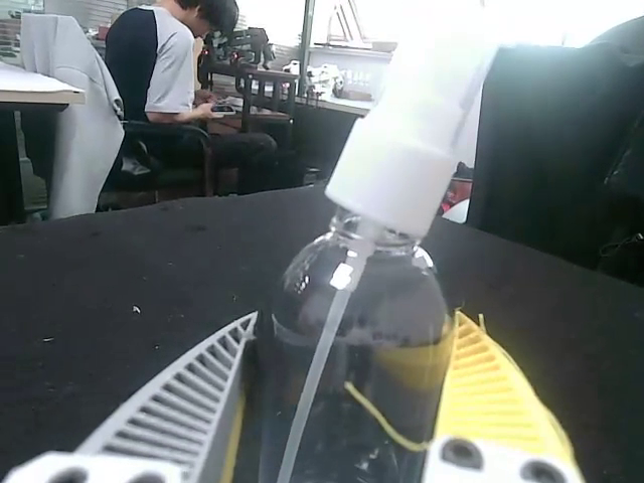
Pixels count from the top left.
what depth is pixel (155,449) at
79 millimetres.

